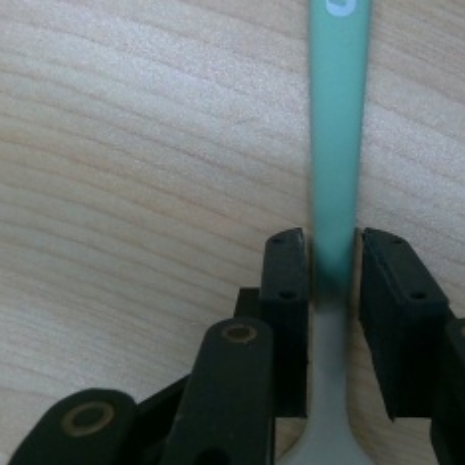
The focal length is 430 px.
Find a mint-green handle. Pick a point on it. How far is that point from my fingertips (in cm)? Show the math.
Where the fingertips would meet: at (330, 262), depth ≈ 11.2 cm
Mint-green handle: at (335, 149), depth ≈ 8.9 cm
Ahead = object depth - fingertip depth = 8.9 - 11.2 = -2.3 cm
Right of the fingertips ≈ -0.1 cm
Down from the fingertips ≈ -2.5 cm
Distance = √(ahead² + right² + down²) = √((-2.3)² + (-0.1)² + (-2.5)²) = 3.4 cm
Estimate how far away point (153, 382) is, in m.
0.12
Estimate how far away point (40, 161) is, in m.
0.11
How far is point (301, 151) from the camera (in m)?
0.11
